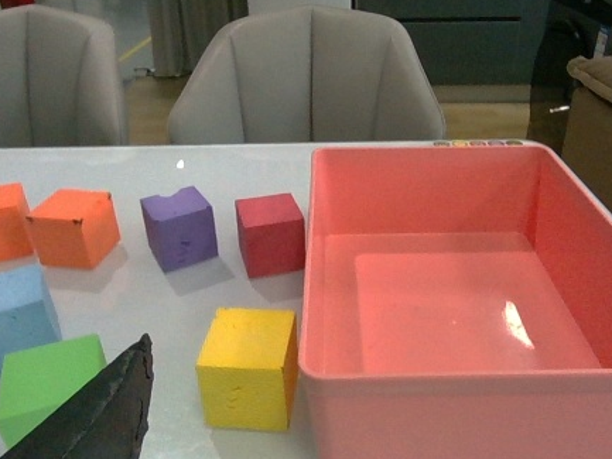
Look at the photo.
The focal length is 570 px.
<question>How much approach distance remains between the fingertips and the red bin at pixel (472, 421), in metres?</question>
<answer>The red bin at pixel (472, 421) lies ahead of the gripper tips, along the gripper axis, by 0.152 metres.</answer>
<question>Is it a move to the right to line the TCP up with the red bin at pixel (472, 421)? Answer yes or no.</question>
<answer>Yes.</answer>
